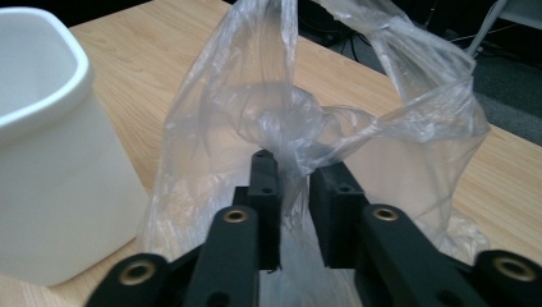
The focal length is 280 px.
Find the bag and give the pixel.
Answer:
(281, 122)

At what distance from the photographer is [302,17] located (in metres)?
1.59

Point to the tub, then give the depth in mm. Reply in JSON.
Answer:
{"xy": [51, 159], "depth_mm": 145}

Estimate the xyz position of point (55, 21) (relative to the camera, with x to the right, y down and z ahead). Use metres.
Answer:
(-0.140, -0.086, 0.180)

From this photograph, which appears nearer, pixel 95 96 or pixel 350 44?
pixel 95 96

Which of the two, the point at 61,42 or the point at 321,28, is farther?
the point at 321,28

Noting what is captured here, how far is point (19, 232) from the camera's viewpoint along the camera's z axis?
0.518 feet

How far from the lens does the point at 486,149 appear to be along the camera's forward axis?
0.32m

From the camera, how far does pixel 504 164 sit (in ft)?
1.01

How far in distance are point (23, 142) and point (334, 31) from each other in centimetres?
171.9

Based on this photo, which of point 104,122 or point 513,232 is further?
point 513,232

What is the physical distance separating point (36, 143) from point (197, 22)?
1.465ft

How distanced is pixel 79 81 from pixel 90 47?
0.40 m

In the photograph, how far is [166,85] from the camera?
39.0 centimetres

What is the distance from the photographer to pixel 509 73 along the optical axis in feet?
5.18

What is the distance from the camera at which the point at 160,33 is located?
0.48 metres

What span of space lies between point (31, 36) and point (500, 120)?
67.21 inches

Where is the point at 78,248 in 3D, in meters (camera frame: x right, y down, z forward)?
(-0.140, 0.070, 0.201)

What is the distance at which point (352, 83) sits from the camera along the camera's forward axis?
0.40 m
